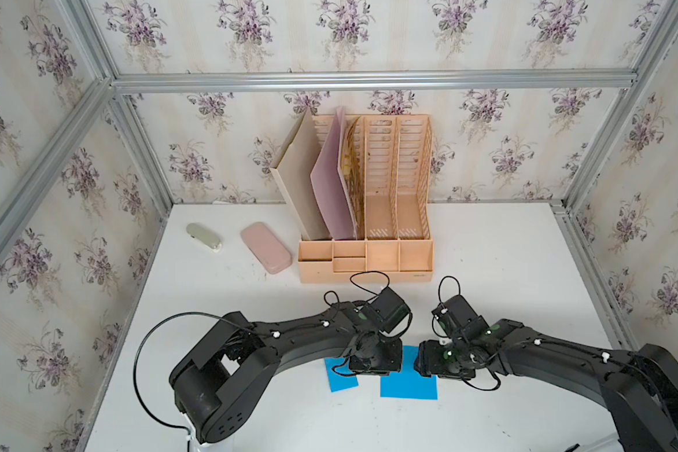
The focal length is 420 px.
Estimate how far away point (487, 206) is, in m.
1.24
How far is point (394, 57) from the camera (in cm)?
97.0
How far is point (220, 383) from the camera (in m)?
0.49
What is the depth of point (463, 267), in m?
1.09
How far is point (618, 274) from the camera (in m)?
1.09
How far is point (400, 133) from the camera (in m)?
1.08
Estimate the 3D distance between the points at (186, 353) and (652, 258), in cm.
100.7
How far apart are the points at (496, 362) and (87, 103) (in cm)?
92.6
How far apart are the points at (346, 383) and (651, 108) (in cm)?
91.9
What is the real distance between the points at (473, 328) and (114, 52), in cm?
95.0
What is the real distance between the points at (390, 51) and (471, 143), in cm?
33.8
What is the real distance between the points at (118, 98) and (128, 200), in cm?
25.1
